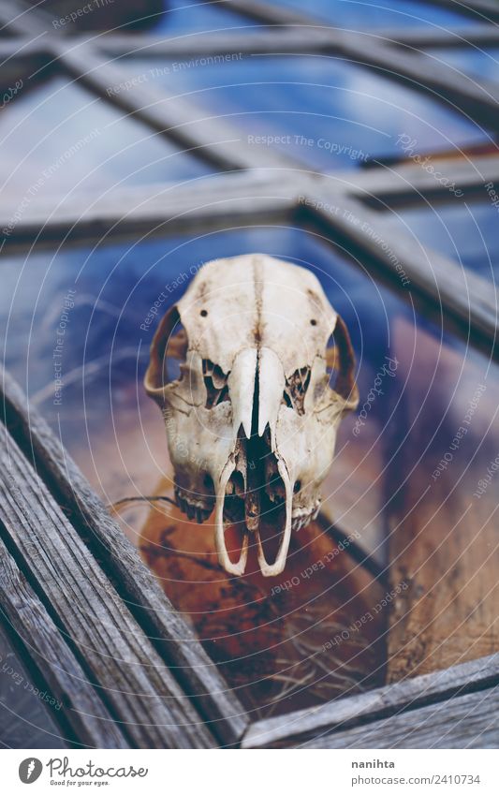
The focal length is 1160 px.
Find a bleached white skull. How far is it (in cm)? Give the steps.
Location: (251, 400)
Endpoints: (240, 574), (254, 254)
Apparent size = sqrt((254 - 240)^2 + (574 - 254)^2) = 320 px
Actual size: about 14.0 cm
Distance from the camera = focal length * actual size / apparent size = 1160 * 14.0 / 320 = 50.8 cm
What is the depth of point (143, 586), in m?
0.458
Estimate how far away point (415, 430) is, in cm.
58.5
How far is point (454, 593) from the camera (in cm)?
50.2
